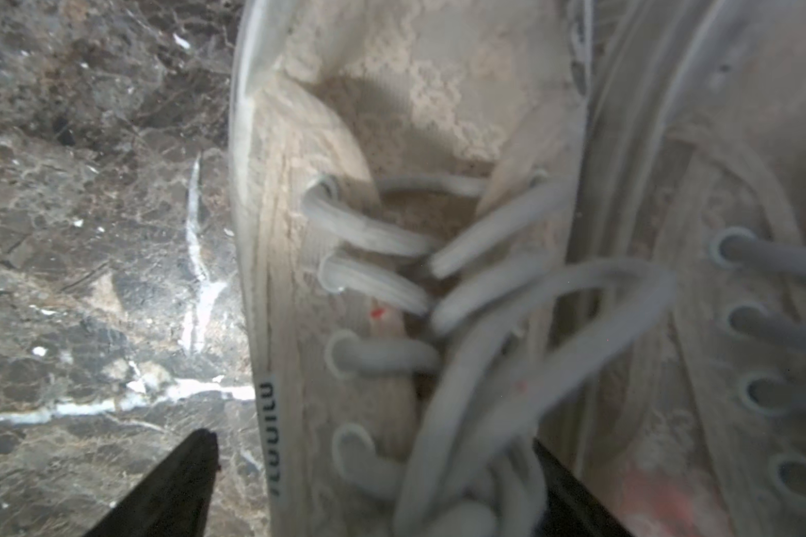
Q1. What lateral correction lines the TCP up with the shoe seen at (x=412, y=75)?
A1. 1.3 cm right

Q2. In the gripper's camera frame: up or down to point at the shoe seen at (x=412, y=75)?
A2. up

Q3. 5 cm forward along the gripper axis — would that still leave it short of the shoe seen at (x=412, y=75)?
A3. no

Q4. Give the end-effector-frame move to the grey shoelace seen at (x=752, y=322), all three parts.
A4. 8.8 cm right / 3.8 cm up / 0.0 cm forward

